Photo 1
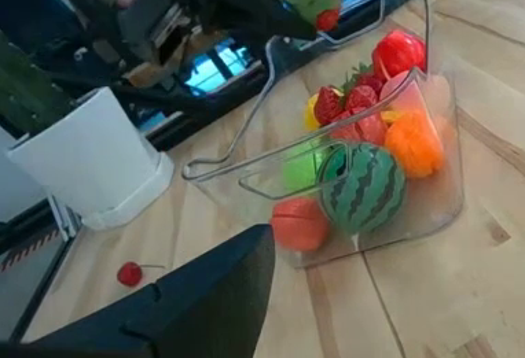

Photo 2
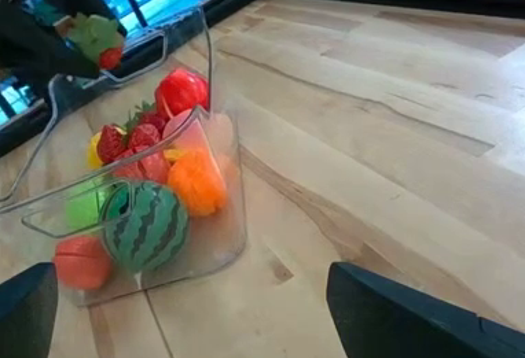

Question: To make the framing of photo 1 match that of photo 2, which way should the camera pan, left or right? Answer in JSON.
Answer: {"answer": "right"}

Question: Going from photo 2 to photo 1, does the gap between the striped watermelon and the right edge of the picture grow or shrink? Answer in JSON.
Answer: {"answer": "shrink"}

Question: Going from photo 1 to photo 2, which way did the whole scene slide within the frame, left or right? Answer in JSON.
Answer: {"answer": "left"}

